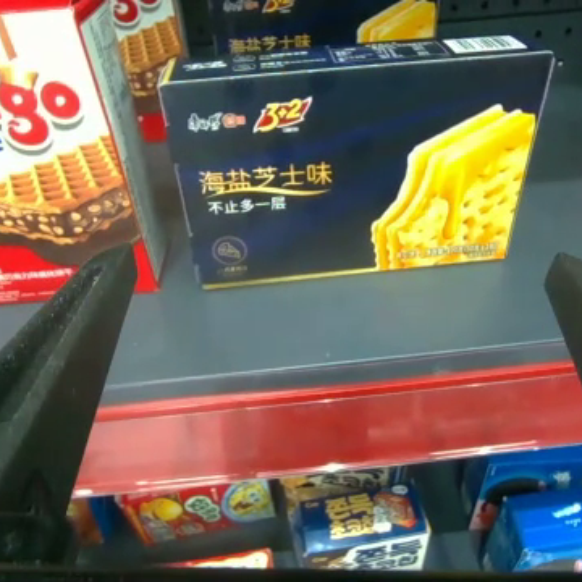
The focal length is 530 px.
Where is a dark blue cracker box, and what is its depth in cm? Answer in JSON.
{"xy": [254, 25], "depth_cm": 34.9}
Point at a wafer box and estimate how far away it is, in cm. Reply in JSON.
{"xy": [351, 147], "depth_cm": 21.5}
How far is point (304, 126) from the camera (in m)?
0.209
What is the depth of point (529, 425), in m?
0.222
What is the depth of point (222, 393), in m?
0.212
